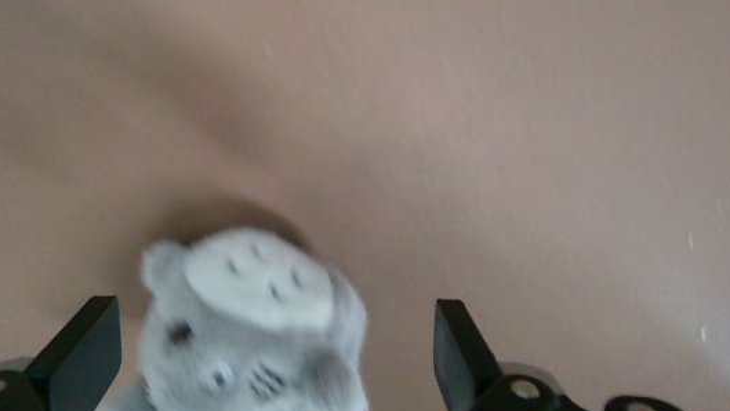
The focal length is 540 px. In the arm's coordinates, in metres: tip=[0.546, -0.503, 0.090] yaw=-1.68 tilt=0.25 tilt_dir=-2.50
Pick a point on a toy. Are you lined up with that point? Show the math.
Toy: at (244, 342)
Spot straight below the gripper: (262, 252)
Gap right in the image ≈ -0.010 m
Gap up in the image ≈ -0.022 m
Image right, in the arm's axes = (cos(yaw), sin(yaw)) = (cos(-1.68), sin(-1.68)) = (-0.109, -0.994)
Image up, in the arm's axes = (-sin(yaw), cos(yaw)) = (0.994, -0.109)
Move = gap right · image right + gap up · image up = -0.010 · (-0.109, -0.994) + (-0.022) · (0.994, -0.109) = (-0.021, 0.012) m
New position = tip + move = (0.546, -0.503) + (-0.021, 0.012) = (0.525, -0.491) m
Distance to move = √((-0.021)² + 0.012²) = 0.024 m
Lined up (within 0.02 m)? 0.024 ≥ 0.02, so no
